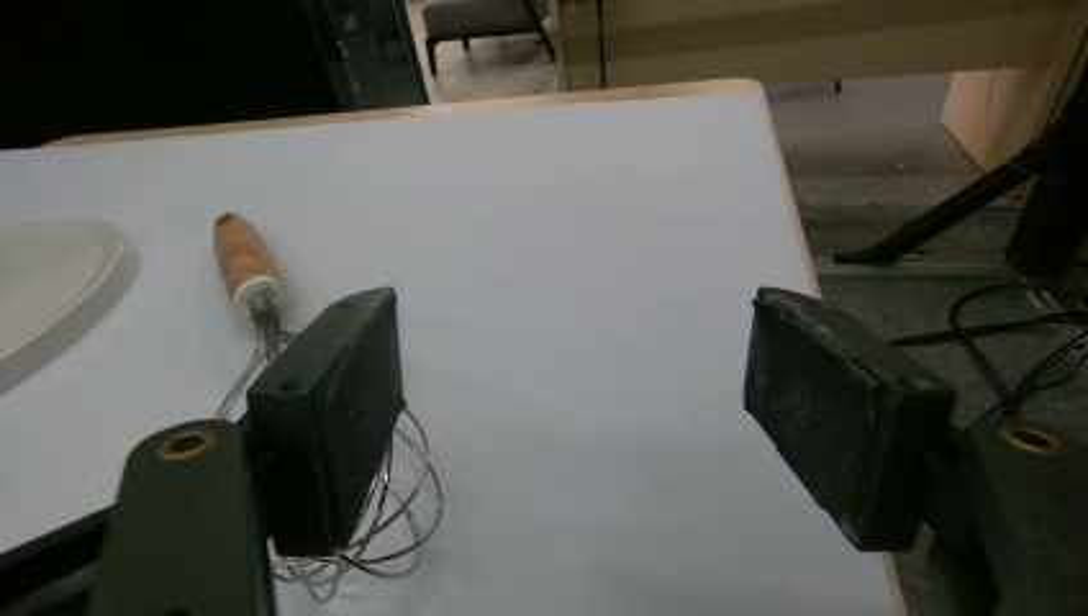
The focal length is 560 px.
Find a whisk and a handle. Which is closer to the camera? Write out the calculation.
Whisk: at (378, 555), depth ≈ 14.5 cm
Handle: at (247, 270), depth ≈ 23.5 cm
Comparison: 14.5 < 23.5
Closer: whisk
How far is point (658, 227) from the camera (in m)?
0.253
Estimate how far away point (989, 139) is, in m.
1.531
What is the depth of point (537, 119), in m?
0.398
